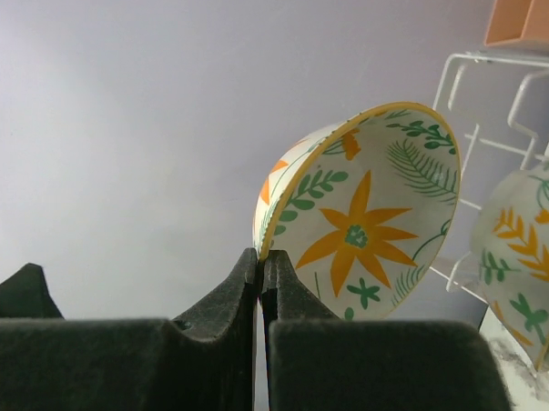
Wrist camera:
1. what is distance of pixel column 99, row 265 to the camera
594mm
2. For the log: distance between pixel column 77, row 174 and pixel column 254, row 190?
271mm
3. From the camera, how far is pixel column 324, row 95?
476mm
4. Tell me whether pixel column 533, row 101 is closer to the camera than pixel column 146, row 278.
yes
